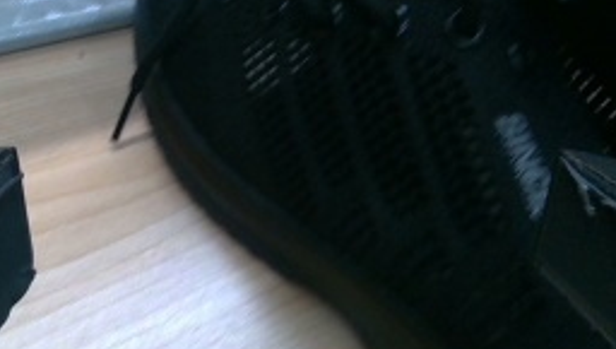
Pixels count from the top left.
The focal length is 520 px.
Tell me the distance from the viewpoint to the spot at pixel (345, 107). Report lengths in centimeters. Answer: 15.3 centimeters
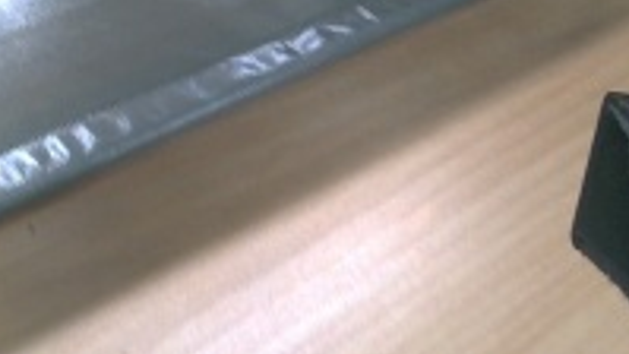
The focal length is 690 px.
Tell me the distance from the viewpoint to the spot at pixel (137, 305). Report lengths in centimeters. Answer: 24.6 centimeters
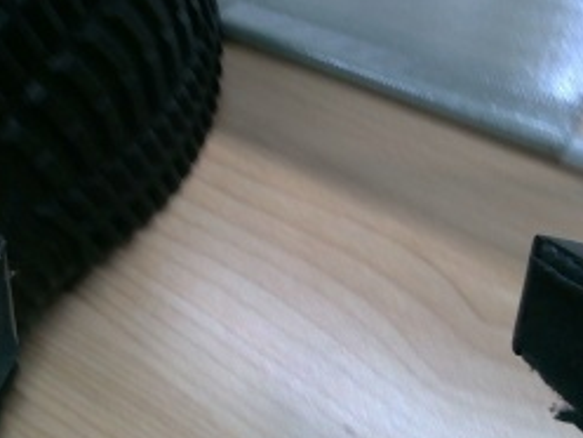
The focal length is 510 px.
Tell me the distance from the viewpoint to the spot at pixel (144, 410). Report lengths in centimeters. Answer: 15.0 centimeters
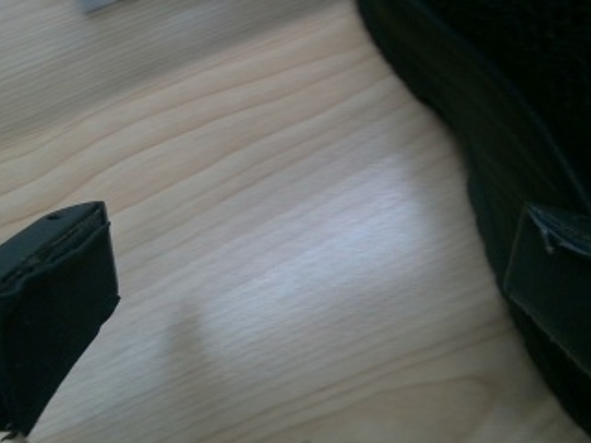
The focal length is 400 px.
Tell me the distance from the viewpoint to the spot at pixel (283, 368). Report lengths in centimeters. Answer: 11.2 centimeters
